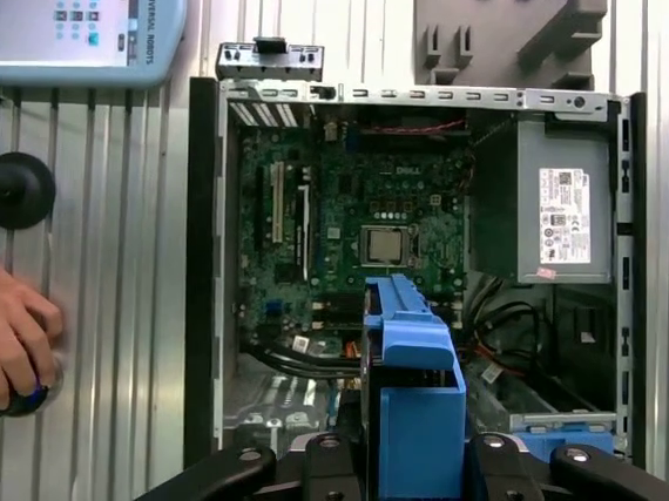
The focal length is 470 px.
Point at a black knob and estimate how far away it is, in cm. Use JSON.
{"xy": [27, 183], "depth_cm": 49.0}
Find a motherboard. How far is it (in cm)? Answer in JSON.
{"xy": [345, 204], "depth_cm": 50.5}
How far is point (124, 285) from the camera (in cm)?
50.6
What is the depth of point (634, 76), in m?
0.551
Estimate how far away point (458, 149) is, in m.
0.512
